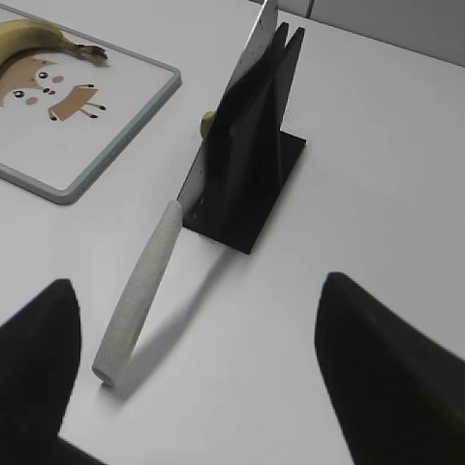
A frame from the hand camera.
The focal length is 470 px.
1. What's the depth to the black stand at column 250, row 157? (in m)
approximately 0.392 m
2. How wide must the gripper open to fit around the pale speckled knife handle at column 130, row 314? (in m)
approximately 0.018 m
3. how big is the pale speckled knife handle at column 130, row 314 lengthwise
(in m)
approximately 0.121 m
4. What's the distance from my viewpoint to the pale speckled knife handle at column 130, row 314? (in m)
approximately 0.294 m
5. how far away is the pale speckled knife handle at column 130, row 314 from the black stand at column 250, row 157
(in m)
approximately 0.169 m
